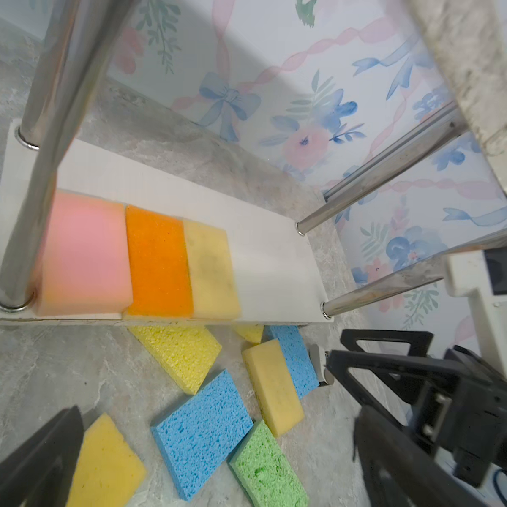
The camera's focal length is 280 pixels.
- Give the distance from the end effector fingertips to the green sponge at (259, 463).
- about 0.322 meters
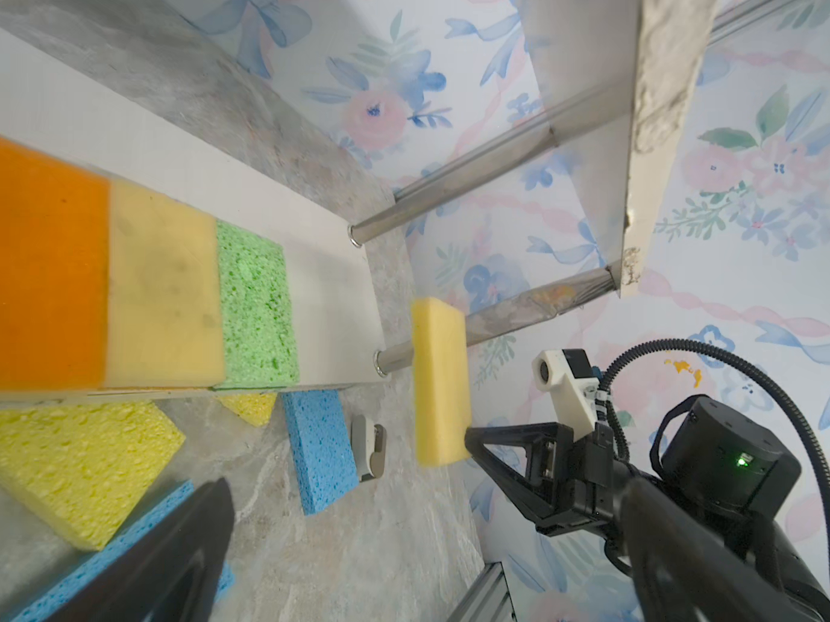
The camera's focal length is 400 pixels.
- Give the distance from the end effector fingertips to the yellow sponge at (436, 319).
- about 0.228 meters
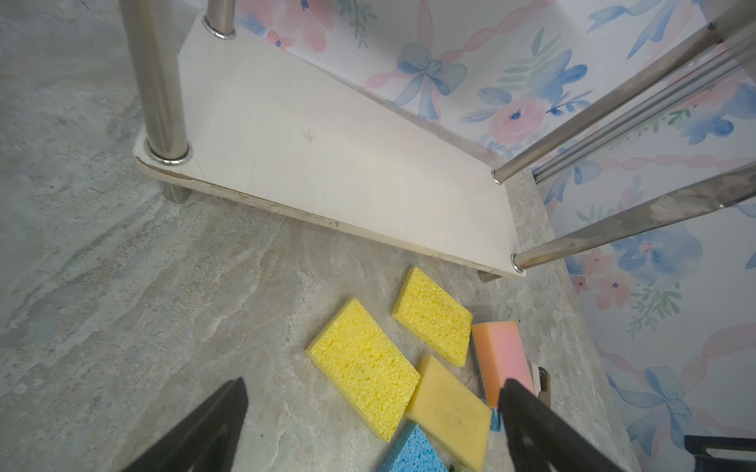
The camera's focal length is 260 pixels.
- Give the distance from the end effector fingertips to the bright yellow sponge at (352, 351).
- about 0.196 meters
